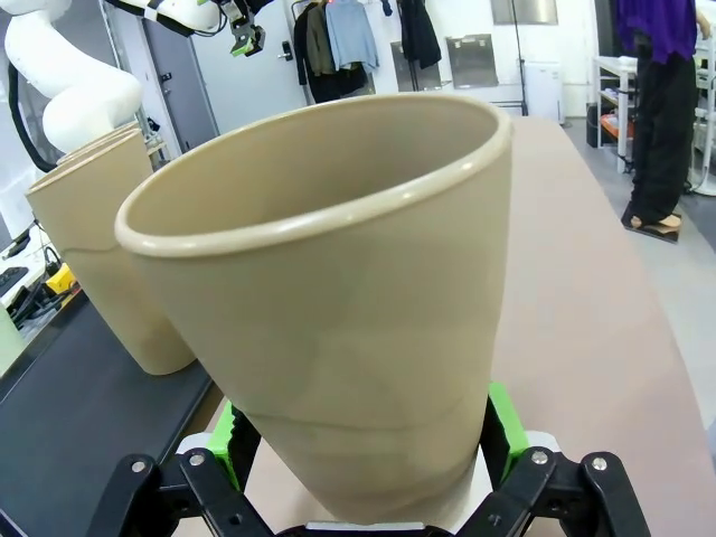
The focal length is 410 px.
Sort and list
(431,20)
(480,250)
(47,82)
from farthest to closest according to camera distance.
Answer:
1. (431,20)
2. (47,82)
3. (480,250)

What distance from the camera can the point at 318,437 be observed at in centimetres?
8.3

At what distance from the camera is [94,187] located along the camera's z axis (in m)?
0.179

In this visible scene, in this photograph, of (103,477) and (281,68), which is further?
(281,68)

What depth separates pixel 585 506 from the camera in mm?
78

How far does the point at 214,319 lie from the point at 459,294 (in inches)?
1.55

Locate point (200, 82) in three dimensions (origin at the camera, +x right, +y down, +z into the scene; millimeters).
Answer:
(-1733, -2085, 3691)

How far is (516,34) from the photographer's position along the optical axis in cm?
292.2

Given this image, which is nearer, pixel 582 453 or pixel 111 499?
pixel 111 499

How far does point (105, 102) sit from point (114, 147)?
1.783 feet

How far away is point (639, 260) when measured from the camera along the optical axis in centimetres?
26.6

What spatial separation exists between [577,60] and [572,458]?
3837 mm

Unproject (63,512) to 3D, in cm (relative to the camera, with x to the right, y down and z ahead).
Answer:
(-18.1, 13.9, 16.4)

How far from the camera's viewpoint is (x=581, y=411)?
0.593ft

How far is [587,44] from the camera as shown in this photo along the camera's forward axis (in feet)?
9.089

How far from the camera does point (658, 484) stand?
0.442 feet

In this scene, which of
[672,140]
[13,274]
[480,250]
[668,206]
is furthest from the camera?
[668,206]

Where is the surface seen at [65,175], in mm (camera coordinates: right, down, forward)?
(-156, -55, 166)

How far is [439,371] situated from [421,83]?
382.2 centimetres

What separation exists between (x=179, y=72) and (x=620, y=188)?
445.6cm

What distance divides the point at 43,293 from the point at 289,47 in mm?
3456

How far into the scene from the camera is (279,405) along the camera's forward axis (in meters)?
0.076

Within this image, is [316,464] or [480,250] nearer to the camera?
[480,250]
